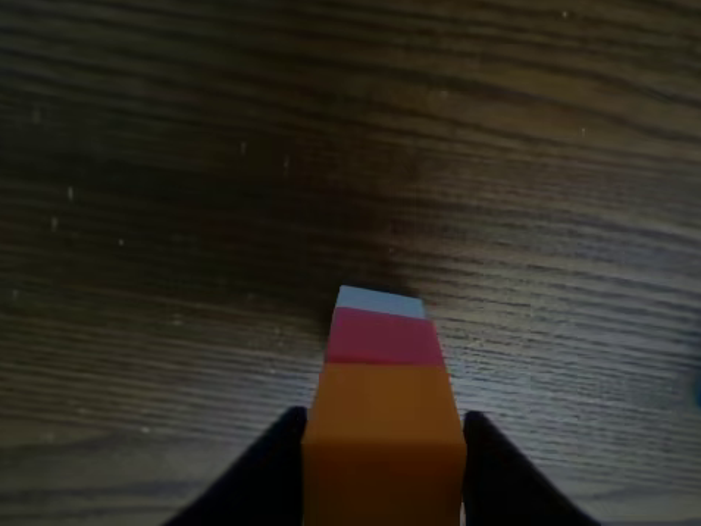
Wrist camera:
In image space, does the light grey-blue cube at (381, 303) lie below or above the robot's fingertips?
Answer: Above.
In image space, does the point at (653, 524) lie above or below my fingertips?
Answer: Below.
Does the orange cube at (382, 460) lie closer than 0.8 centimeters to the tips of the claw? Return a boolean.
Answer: False
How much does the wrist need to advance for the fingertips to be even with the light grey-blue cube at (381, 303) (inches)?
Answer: 1.9 inches.
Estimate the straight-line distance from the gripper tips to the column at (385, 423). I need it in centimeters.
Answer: 1.6 centimeters.
